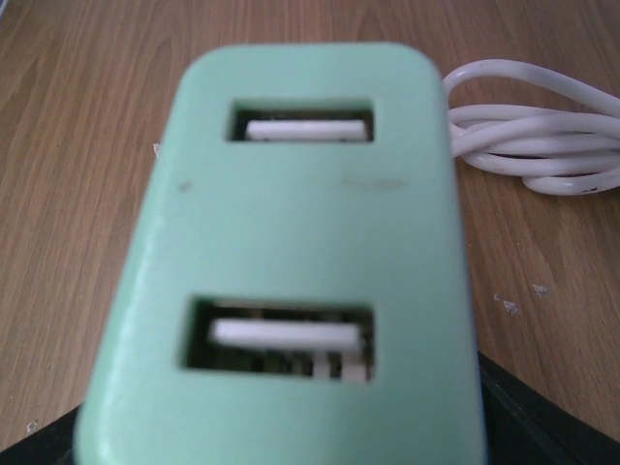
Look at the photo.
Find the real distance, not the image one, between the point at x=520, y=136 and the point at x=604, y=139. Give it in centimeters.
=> 3.6 centimeters
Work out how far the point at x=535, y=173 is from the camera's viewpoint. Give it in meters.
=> 0.158 meters
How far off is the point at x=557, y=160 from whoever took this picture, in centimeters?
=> 15.5 centimeters
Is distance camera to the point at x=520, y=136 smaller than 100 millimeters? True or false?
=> False
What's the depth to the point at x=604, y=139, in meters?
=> 0.154 meters
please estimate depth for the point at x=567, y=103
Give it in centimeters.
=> 19.4 centimeters
